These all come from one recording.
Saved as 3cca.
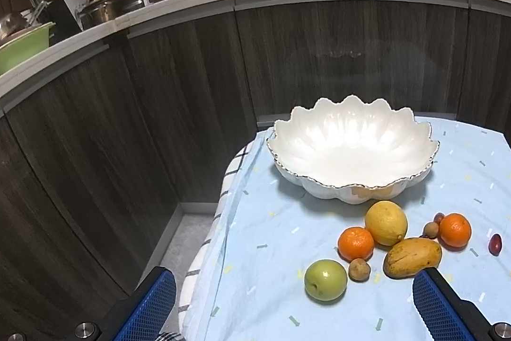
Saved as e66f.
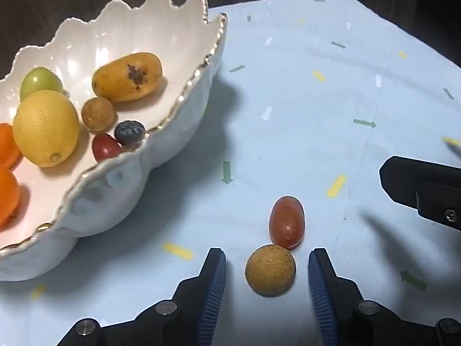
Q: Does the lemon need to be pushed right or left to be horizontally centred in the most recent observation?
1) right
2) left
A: 1)
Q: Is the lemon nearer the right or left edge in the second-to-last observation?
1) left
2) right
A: 2)
